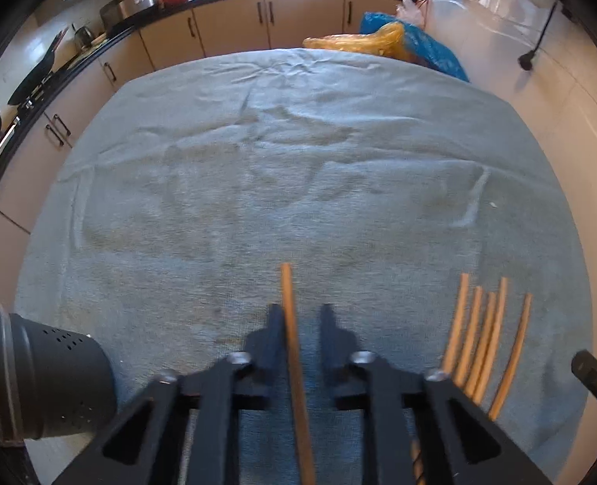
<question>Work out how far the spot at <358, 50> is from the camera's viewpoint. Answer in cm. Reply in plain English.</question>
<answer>The depth is 46.0 centimeters.</answer>
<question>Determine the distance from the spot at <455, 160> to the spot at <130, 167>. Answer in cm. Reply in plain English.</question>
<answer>roughly 30.0 centimeters</answer>
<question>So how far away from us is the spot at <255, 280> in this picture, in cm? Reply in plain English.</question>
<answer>About 13.5 centimeters.</answer>
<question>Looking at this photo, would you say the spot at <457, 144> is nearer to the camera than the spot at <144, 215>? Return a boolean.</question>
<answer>false</answer>
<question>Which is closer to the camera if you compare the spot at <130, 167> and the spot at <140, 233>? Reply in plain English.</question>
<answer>That's the spot at <140, 233>.</answer>
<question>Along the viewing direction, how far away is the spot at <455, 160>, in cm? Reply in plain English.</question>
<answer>Roughly 17.1 centimeters from the viewpoint.</answer>
